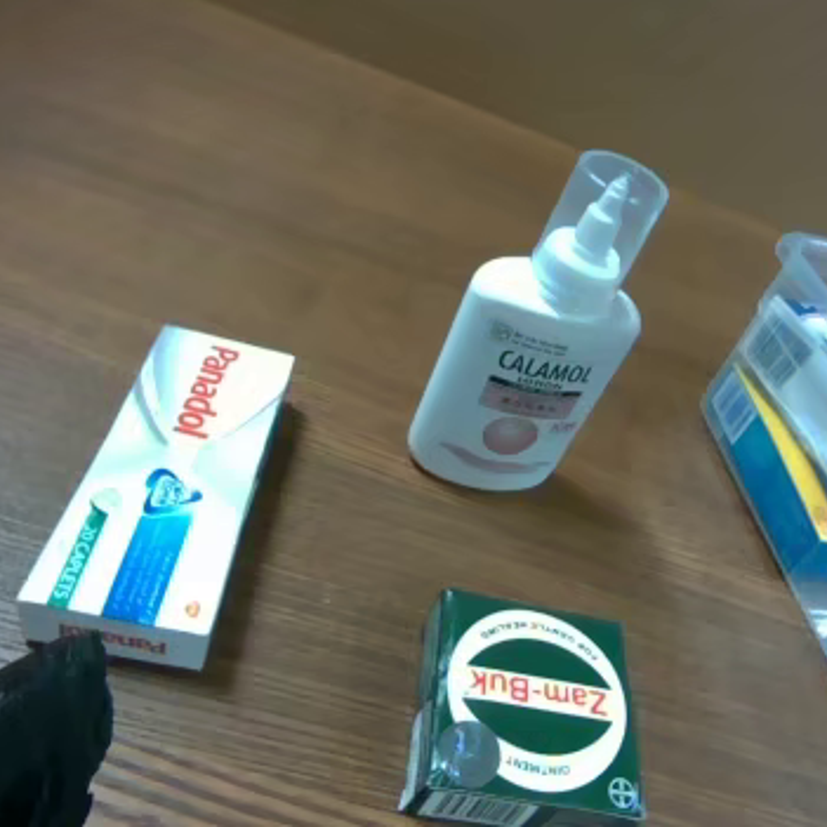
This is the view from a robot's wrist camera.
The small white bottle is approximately 6.0 cm in width.
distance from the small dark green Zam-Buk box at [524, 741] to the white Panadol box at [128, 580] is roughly 12.0 cm
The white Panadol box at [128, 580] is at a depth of 21.3 cm.
